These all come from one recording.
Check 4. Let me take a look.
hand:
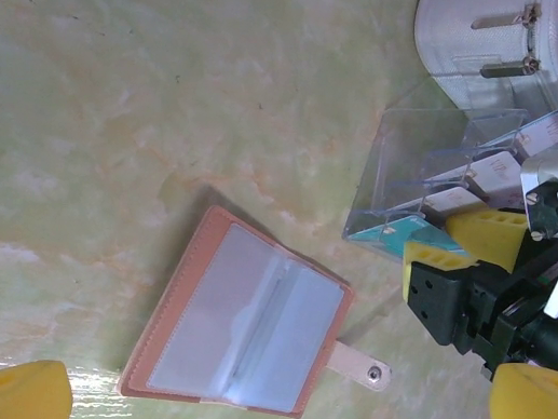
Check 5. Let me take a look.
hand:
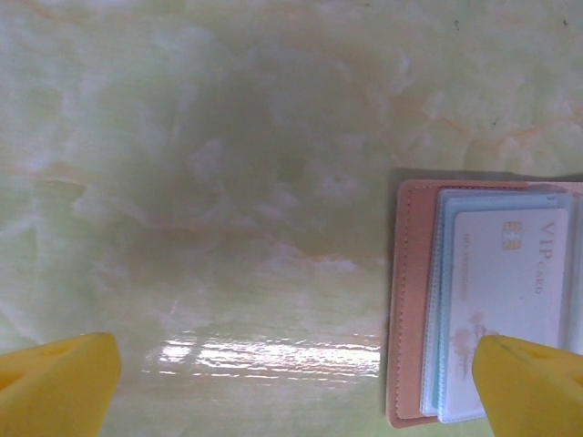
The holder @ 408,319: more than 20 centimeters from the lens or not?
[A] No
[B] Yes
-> A
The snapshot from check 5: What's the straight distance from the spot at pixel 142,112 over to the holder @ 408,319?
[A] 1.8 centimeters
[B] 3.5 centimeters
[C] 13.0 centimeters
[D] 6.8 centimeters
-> C
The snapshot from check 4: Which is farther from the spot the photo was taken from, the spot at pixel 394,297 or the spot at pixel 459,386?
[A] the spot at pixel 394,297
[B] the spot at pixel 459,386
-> B
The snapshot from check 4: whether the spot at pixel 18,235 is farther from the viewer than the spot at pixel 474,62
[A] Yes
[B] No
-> B
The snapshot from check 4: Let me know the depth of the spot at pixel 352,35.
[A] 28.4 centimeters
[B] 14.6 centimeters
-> A
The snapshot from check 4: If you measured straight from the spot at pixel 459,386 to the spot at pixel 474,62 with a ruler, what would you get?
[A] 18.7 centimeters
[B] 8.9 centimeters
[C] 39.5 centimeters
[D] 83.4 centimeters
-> C
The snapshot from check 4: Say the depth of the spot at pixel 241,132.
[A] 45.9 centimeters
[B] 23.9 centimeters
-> B
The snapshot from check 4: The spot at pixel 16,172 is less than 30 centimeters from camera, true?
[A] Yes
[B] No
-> A
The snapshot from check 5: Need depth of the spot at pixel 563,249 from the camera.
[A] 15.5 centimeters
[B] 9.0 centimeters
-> A
